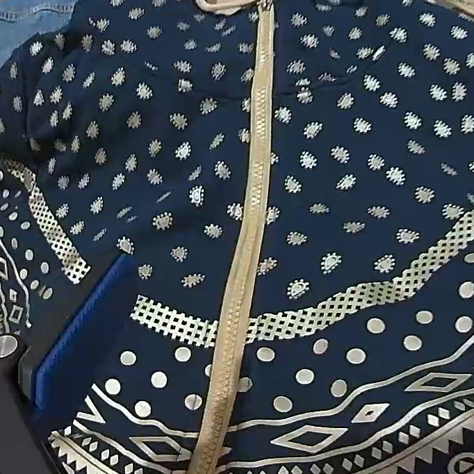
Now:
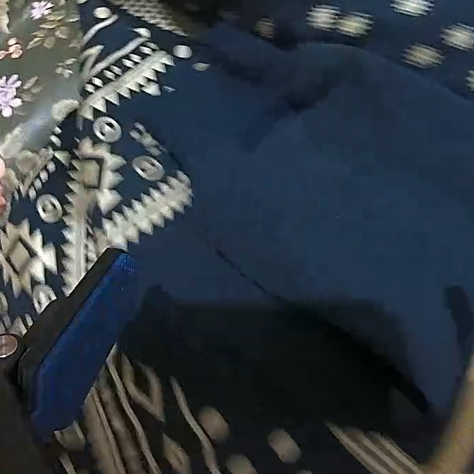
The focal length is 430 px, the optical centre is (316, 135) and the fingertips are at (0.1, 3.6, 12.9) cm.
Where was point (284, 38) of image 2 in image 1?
[45, 144]
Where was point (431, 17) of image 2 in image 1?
[99, 79]
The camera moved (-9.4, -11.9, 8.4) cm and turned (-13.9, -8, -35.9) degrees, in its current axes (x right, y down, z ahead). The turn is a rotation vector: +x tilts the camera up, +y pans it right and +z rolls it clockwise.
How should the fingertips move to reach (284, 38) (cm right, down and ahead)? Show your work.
In image 1: (45, 144)
Lens distortion: too large to triangulate
Estimated depth ≈ 19.4 cm
Right of the camera = (x − centre x) × depth / focal length = (284 − 316) × 19.4 / 430 = -1.4 cm
Down from the camera = (y − centre y) × depth / focal length = (38 − 135) × 19.4 / 430 = -4.4 cm
Offset = (right, down, depth) − fingertips = (-1.4, -4.4, 19.4) − (0.1, 3.6, 12.9) = (-1.5, -8.0, 6.5) cm
If I closed now, would that point be between the fingertips? no
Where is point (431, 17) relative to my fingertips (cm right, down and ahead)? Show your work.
In image 1: (99, 79)
Lens distortion: too large to triangulate
Estimated depth ≈ 17.7 cm
Right of the camera ≈ 5.0 cm
Down from the camera ≈ -5.1 cm
Offset = (right, down, depth) − fingertips = (5.0, -5.1, 17.7) − (0.1, 3.6, 12.9) = (4.9, -8.7, 4.8) cm
If I closed now, would that point be between the fingertips? no
